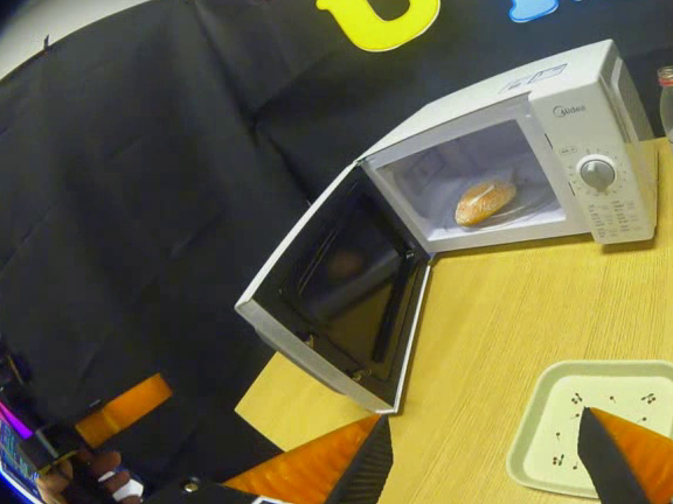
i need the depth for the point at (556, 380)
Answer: 0.283 meters
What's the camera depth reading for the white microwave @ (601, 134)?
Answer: 0.284 meters
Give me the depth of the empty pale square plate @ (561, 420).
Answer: 0.249 meters
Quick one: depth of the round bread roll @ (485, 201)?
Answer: 0.525 meters
